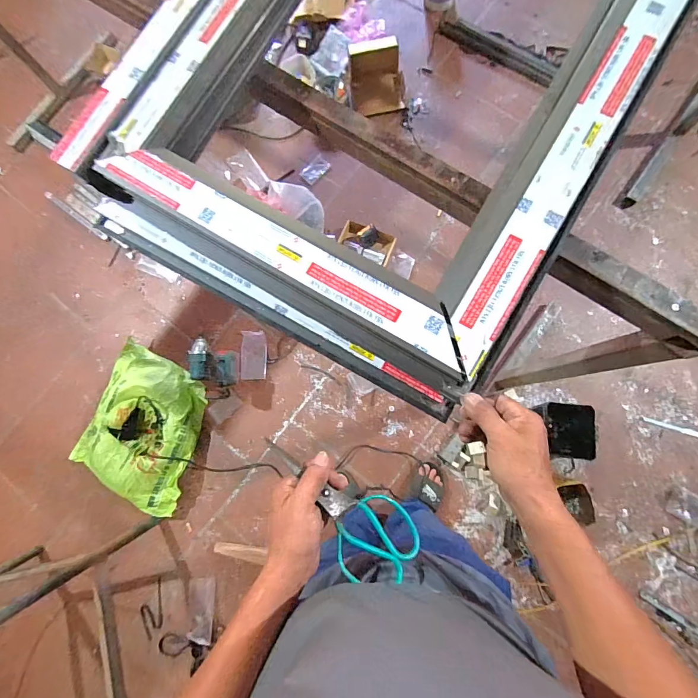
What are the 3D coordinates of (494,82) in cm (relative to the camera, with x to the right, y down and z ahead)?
(55.5, -101.4, 147.6)

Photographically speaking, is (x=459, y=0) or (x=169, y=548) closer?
(x=169, y=548)

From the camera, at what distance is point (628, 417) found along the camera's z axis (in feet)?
4.123

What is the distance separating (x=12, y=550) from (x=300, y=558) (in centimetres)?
147.4

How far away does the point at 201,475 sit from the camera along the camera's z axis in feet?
4.313

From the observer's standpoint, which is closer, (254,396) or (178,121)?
(178,121)

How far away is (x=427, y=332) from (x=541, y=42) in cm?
169.1

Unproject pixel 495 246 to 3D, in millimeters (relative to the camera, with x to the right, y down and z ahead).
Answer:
(165, -116, 438)

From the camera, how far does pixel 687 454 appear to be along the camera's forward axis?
122.7 cm

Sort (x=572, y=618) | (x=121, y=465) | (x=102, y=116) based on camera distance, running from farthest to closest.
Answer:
(x=121, y=465) > (x=102, y=116) > (x=572, y=618)

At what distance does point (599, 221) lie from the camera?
1376 millimetres

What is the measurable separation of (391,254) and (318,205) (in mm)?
326

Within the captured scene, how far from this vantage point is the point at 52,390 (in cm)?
143.0

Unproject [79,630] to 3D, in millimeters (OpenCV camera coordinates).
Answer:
(-866, 904, 1244)

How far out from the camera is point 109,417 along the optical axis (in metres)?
1.266

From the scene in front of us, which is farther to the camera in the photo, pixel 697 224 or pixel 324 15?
pixel 324 15

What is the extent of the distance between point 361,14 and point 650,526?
2139mm

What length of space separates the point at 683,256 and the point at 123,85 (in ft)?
5.426

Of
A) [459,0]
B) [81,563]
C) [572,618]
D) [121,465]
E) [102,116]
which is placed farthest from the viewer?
[459,0]

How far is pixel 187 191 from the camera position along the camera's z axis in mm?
483

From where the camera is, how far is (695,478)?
121.2 cm

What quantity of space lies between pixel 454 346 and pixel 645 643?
29.7 cm

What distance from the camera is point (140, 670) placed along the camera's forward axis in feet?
3.949
